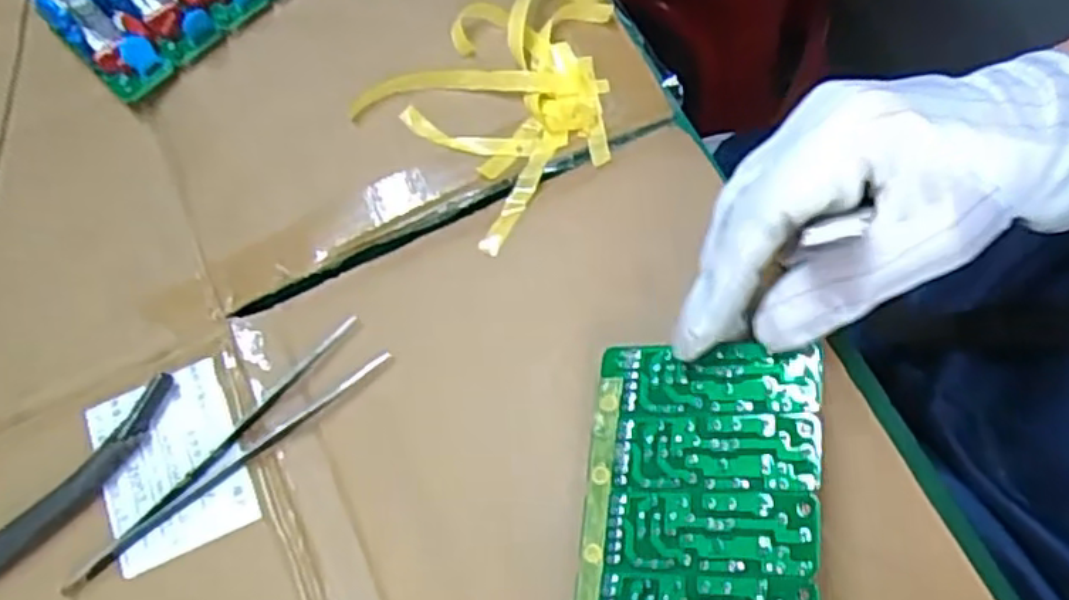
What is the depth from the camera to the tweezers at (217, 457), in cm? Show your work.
Edge pixels: (65, 593), (389, 355)
True size parallel to the image plane ≈ 14.7 cm
Apparent size = √((389 − 65)² + (593 − 355)²) = 402 px
Focal length ≈ 850 px
Depth = focal length × true size / apparent size = 850 × 14.7 / 402 = 31.1 cm
